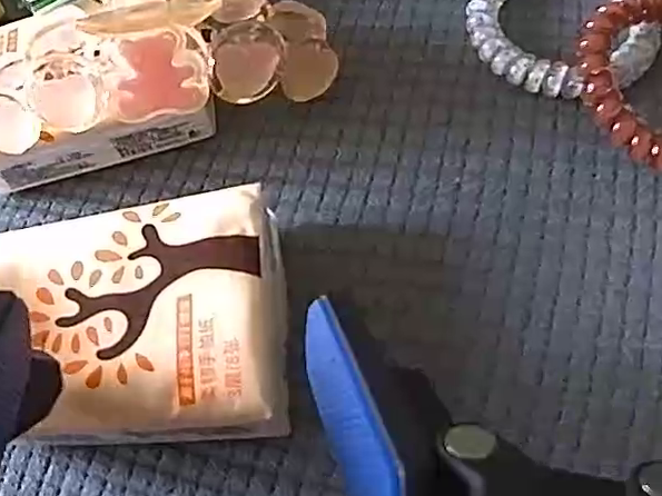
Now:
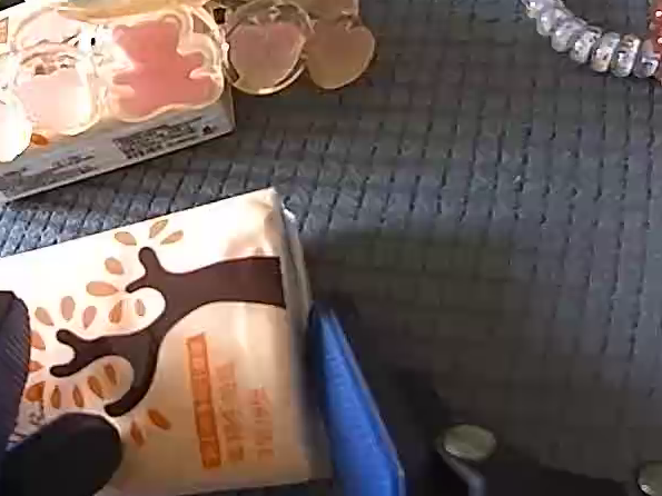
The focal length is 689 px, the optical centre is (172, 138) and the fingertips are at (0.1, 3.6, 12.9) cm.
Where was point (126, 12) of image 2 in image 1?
[129, 29]
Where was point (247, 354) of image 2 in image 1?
[225, 311]
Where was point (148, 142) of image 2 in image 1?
[140, 143]
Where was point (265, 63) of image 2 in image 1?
[244, 77]
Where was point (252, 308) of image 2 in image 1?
[233, 275]
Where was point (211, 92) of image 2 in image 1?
[199, 100]
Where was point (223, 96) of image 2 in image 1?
[207, 104]
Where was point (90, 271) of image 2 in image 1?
[99, 242]
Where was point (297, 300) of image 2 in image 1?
[273, 275]
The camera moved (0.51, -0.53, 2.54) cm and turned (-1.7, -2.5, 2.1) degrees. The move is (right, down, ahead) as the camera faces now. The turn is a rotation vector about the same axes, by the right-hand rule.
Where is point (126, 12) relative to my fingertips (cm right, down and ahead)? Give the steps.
Match in image 1: (129, 29)
Lens distortion: small
Without the rotation = (129, 29) rotated by (1.7, 2.5, -2.1) degrees = (155, 9)
Shift in x = 155 - 126 = 29 px
Pixels from centre = 155 - 172 = -17 px
Depth = (focal length * move right - pixels from centre * move ahead) / shift = (689 * 0.51 - (-17) * 2.54) / 29 = (351.39 - (-43.18)) / 29 = 394.57 / 29 = 13.6 cm
Right of the camera = (x - centre x) * depth / focal length = (126 - 172) * 13.6 / 689 = -0.9 cm
Down from the camera = (y - centre y) * depth / focal length = (12 - 138) * 13.6 / 689 = -2.5 cm
Offset = (right, down, depth) - fingertips = (-0.9, -2.5, 13.6) - (0.1, 3.6, 12.9) = (-1.0, -6.1, 0.7) cm
Between the fingers? no
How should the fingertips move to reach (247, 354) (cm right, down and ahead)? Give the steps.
Match in image 1: (225, 311)
Lens distortion: small
Without the rotation = (225, 311) rotated by (1.7, 2.5, -2.1) degrees = (261, 288)
Shift in y = 288 - 354 = -66 px
Pixels from centre = 288 - 138 = 150 px
Depth = (focal length * move down - pixels from centre * move ahead) / shift = (689 * (-0.53) - 150 * 2.54) / (-66) = (-365.17 - 381) / (-66) = -746.17 / (-66) = 11.3 cm
Right of the camera ≈ 1.3 cm
Down from the camera ≈ 3.7 cm
Offset = (right, down, depth) - fingertips = (1.3, 3.7, 11.3) - (0.1, 3.6, 12.9) = (1.2, 0.1, -1.6) cm
Between the fingers? yes
